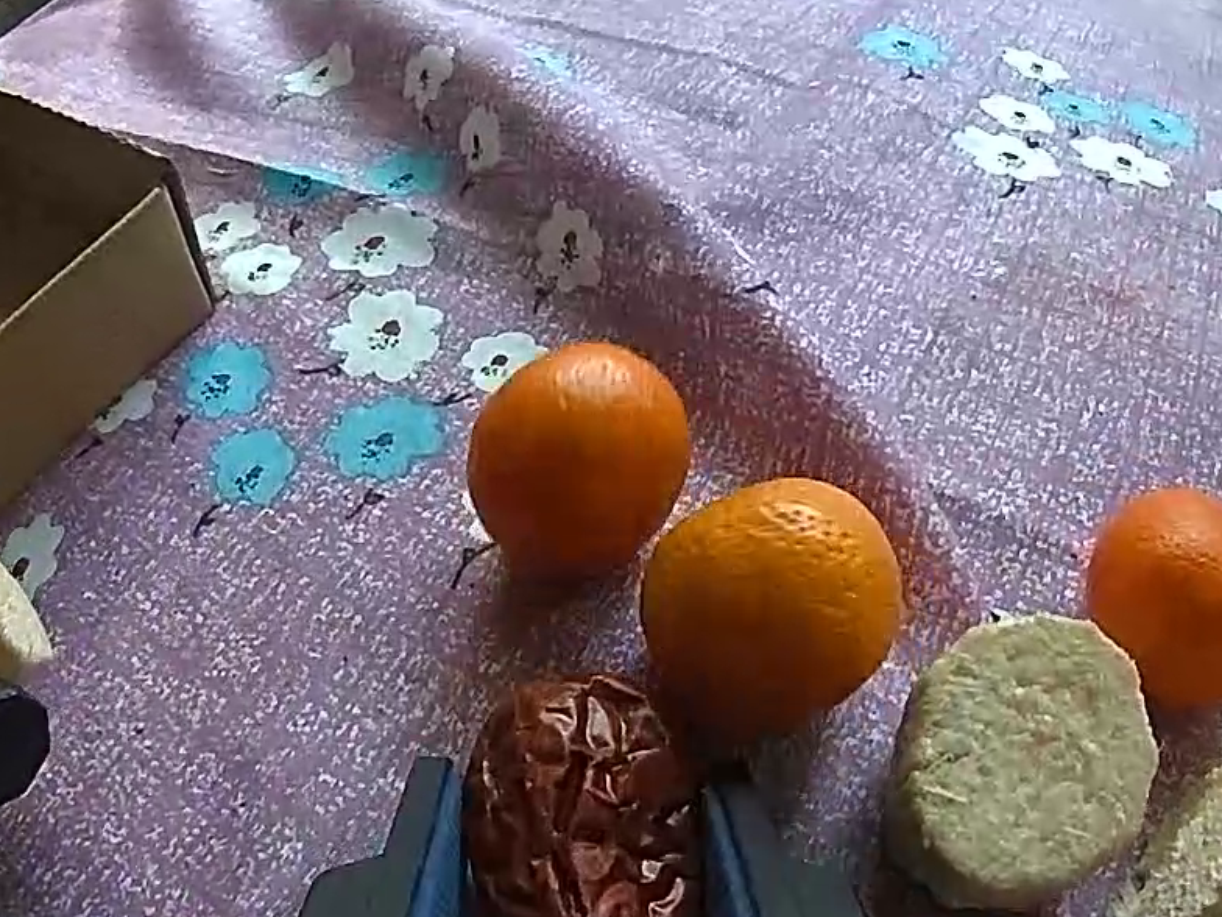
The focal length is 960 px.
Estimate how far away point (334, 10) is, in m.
0.262
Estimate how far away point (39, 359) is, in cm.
16.3
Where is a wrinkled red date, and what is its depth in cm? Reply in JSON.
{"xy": [580, 796], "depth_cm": 10.8}
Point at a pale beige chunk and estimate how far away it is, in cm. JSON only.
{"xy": [1021, 746], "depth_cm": 10.0}
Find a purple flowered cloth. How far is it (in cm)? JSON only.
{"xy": [909, 127], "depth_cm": 21.6}
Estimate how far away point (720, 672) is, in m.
0.116
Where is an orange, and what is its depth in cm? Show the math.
Location: (770, 605)
Edges: (651, 666), (891, 546)
Size in pixels = √((891 - 651)² + (666 - 546)²) = 268 px
Actual size ≈ 3.4 cm
Distance from the camera = focal length · actual size / size in pixels = 960 · 3.4 / 268 = 12.2 cm
